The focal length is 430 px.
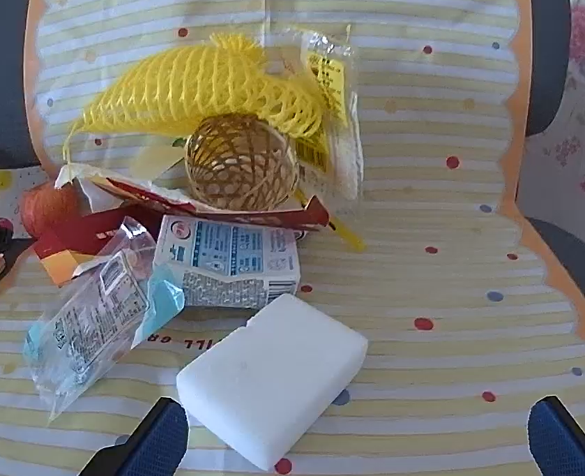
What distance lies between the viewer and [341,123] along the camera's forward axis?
309mm

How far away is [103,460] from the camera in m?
0.079

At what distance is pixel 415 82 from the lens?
431mm

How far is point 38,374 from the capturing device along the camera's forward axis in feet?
0.895

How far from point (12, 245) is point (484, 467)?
0.545 metres

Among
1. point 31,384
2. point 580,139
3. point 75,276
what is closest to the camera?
point 31,384

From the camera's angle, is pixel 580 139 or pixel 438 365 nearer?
pixel 438 365

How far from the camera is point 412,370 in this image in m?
0.272

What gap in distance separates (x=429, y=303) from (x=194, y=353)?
0.187 meters

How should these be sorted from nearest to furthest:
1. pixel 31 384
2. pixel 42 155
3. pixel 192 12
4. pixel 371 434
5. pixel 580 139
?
1. pixel 371 434
2. pixel 31 384
3. pixel 192 12
4. pixel 42 155
5. pixel 580 139

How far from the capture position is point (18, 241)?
1.523ft

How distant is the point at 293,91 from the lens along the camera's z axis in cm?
29.5

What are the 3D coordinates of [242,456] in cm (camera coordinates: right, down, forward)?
(-3.2, 12.1, 21.9)

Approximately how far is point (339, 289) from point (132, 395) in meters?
0.183

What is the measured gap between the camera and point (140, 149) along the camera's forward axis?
449 millimetres

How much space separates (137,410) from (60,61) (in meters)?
0.386

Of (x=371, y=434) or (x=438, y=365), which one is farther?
(x=438, y=365)

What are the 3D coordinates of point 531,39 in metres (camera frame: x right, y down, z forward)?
(0.261, -0.237, 0.399)

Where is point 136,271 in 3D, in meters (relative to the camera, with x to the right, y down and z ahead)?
(-0.105, 0.020, 0.274)

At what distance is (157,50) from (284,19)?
131 millimetres

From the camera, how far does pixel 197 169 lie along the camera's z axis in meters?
0.330

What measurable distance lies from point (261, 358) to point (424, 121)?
331 mm
